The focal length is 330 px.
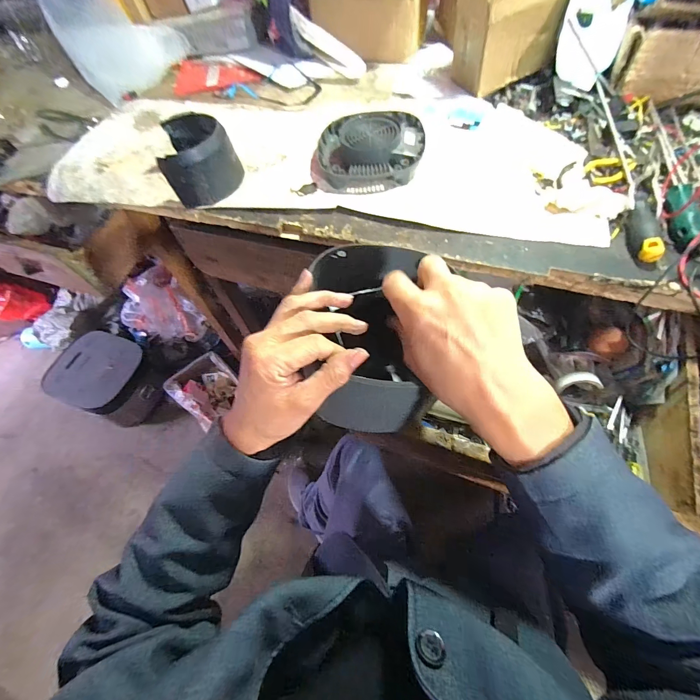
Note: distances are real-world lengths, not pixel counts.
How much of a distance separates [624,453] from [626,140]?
449mm

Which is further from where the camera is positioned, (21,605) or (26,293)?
(26,293)

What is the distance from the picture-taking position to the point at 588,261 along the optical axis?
409 millimetres

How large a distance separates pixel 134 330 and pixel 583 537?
1.427m

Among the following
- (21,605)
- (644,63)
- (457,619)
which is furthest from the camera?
(21,605)

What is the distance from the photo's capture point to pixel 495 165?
50.3 centimetres

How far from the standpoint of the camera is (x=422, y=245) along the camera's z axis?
0.441 meters

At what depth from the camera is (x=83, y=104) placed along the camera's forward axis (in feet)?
2.367

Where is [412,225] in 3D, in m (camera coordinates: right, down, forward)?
(0.087, -0.172, 0.460)

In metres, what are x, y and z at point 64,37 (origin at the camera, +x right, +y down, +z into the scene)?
(-0.637, -0.698, 0.744)

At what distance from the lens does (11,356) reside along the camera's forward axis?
139.2cm

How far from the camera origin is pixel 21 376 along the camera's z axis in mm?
1386

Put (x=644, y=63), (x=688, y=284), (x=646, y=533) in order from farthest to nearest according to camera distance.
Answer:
(x=644, y=63) → (x=688, y=284) → (x=646, y=533)

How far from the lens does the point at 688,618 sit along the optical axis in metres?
0.211

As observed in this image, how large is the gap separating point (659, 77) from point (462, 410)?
0.635 m

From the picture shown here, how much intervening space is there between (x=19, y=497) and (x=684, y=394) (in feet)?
5.581

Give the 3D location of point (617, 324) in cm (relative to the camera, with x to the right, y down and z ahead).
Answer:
(40.6, -3.9, 50.5)

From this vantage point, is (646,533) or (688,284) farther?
(688,284)

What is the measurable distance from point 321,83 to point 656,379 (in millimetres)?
756

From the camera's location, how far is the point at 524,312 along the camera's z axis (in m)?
0.547

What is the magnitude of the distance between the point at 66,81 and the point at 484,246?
41.02 inches

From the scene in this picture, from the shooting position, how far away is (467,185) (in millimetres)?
494

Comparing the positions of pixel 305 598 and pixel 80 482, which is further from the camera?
pixel 80 482
